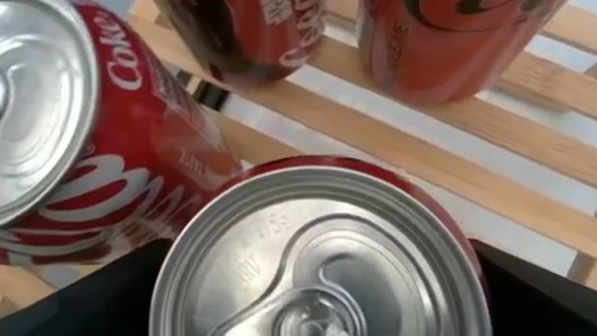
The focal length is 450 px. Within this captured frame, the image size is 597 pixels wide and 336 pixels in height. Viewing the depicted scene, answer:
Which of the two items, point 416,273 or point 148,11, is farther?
point 148,11

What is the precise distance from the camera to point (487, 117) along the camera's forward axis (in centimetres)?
20.0

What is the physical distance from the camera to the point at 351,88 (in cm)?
21.3

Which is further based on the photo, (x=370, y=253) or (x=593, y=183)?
(x=593, y=183)

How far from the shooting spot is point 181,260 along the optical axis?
0.235 feet

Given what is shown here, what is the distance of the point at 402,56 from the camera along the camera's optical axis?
162mm

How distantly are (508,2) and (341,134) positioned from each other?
0.096 metres

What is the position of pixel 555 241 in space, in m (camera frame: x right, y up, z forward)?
(0.105, -0.030, 0.190)

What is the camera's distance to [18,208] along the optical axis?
78 millimetres

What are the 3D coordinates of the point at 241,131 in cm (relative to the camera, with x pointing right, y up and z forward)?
(-2.7, 1.7, 20.9)

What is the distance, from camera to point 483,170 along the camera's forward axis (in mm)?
195

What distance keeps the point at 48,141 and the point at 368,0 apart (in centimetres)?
11.5

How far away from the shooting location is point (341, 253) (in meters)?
0.072

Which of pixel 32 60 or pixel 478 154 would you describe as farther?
pixel 478 154

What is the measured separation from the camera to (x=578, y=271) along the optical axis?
18.8cm

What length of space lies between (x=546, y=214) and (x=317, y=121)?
0.333 ft

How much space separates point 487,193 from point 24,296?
0.213 metres

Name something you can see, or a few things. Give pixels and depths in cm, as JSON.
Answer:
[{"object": "red can", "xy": [323, 304], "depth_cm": 6.9}]
